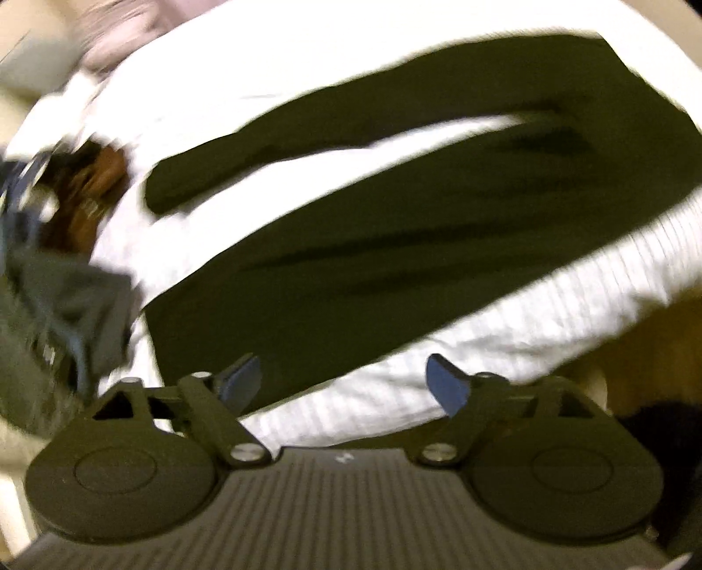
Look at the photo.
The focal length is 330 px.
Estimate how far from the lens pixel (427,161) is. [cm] Approximately 33.7 centimeters.
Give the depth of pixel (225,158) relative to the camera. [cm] Approximately 42.4 centimeters.
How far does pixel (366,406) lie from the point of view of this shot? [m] Approximately 0.322 meters.
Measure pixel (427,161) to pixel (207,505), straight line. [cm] Approximately 36.5 centimeters.
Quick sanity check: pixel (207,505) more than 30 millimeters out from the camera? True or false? True.
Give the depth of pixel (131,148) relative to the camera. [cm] Approximately 54.6 centimeters.
